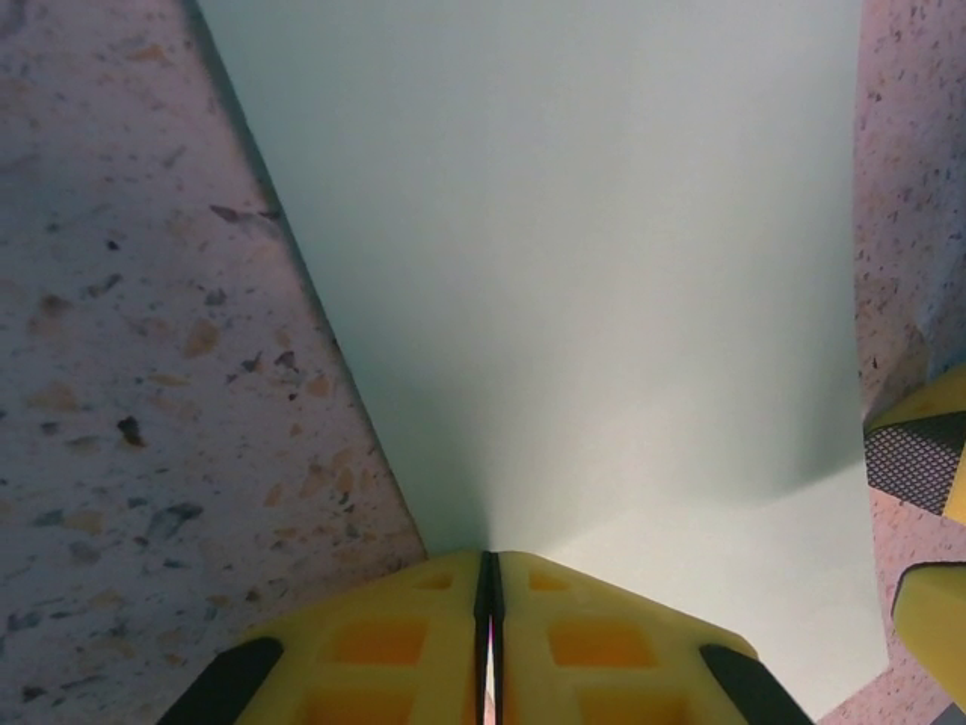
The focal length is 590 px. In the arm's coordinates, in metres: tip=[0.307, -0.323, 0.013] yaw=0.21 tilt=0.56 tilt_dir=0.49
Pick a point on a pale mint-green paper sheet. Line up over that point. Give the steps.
Pale mint-green paper sheet: at (568, 212)
Going straight down, the gripper lands at: (486, 572)
Gap right in the image: about 0.013 m
Gap up in the image: about 0.056 m
Image right, in the arm's axes = (cos(yaw), sin(yaw)) = (cos(0.21), sin(0.21)) = (0.978, 0.208)
Image up, in the arm's axes = (-sin(yaw), cos(yaw)) = (-0.208, 0.978)
Move = gap right * image right + gap up * image up = 0.013 * (0.978, 0.208) + 0.056 * (-0.208, 0.978) = (0.001, 0.057) m
Target = tip + move = (0.307, -0.323) + (0.001, 0.057) = (0.308, -0.266) m
Length of the move = sqrt(0.001^2 + 0.057^2) = 0.057 m
Lined up before the move (within 0.02 m)? 0.057 >= 0.02, so no
